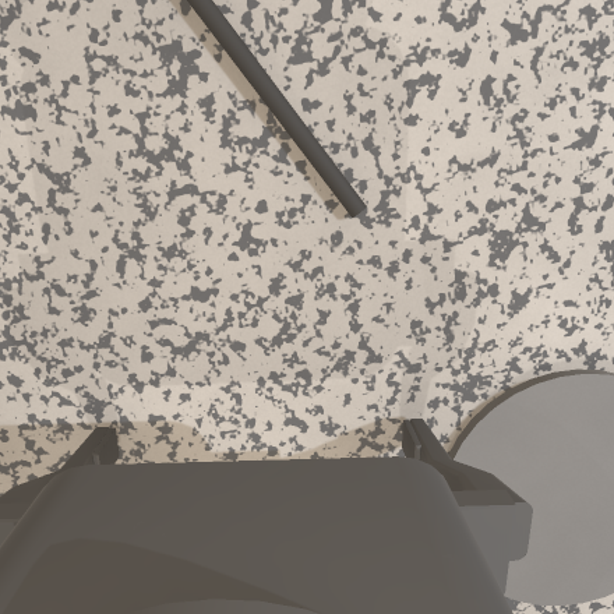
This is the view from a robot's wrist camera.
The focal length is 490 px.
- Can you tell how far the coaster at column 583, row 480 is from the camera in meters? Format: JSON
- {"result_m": 0.162}
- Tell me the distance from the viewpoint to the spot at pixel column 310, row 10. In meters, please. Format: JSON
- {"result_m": 0.130}
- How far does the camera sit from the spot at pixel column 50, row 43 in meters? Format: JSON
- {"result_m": 0.128}
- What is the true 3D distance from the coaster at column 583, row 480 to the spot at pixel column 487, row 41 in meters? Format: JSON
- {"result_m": 0.138}
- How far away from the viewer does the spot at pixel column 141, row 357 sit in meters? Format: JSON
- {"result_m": 0.149}
